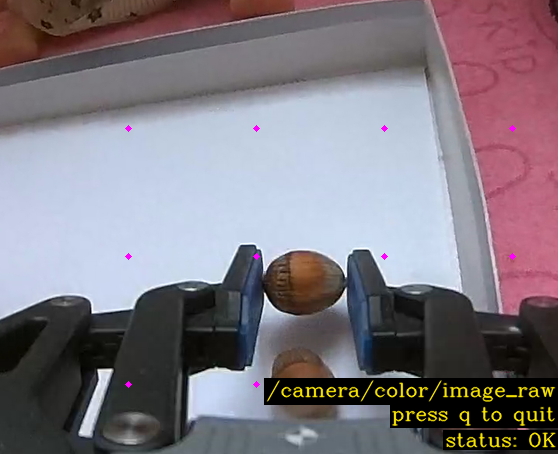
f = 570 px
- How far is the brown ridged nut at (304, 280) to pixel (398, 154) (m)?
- Roughly 0.09 metres.
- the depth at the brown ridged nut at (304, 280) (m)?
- Roughly 0.14 metres.
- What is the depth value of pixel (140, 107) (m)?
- Roughly 0.26 metres.
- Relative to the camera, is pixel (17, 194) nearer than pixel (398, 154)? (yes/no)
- No.
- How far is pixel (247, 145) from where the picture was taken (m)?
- Roughly 0.23 metres.
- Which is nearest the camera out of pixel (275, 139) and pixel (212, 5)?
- Pixel (275, 139).
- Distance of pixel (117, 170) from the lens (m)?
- Roughly 0.24 metres.
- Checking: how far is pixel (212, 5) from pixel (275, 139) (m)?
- Roughly 0.11 metres.
